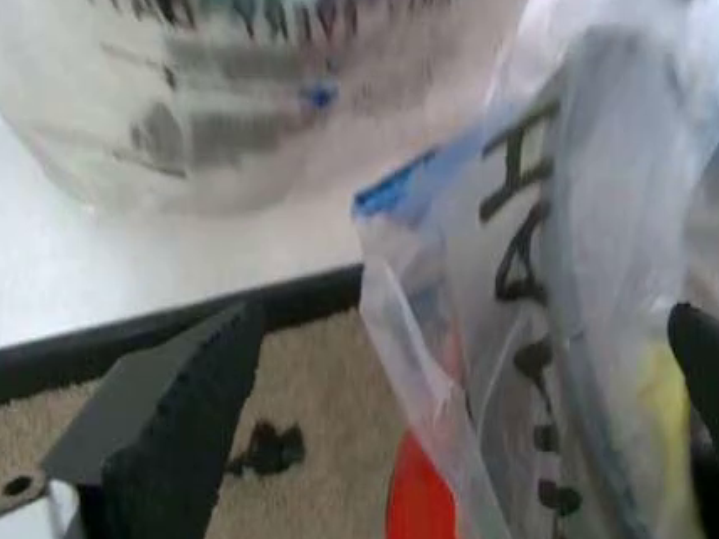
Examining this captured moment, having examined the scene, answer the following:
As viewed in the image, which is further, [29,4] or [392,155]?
[392,155]

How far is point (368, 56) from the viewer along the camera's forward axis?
325 mm

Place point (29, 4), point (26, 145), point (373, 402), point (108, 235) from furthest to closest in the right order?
point (373, 402) → point (108, 235) → point (26, 145) → point (29, 4)

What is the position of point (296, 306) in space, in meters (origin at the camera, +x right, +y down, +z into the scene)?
(-0.058, 0.028, 0.532)

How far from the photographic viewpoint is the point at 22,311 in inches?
16.83

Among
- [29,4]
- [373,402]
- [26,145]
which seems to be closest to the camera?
[29,4]

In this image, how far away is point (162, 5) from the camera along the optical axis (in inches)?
10.58

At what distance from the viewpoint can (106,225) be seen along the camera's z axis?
0.402 metres

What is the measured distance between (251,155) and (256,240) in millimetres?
138

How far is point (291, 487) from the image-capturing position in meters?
0.476

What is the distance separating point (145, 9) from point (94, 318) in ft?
0.820

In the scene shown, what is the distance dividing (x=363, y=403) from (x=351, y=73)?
265mm

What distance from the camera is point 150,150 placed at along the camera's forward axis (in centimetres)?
31.8

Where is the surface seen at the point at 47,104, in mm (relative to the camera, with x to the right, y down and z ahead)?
(-159, -63, 304)

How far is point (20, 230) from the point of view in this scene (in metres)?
0.382

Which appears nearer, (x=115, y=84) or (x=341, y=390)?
(x=115, y=84)

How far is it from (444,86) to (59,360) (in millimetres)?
350

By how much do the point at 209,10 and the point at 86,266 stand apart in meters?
0.216

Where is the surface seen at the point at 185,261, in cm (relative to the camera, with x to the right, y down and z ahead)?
(-13.6, -0.4, 45.2)

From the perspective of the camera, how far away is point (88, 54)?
28.5cm

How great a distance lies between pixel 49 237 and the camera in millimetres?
393

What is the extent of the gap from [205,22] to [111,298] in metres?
0.237
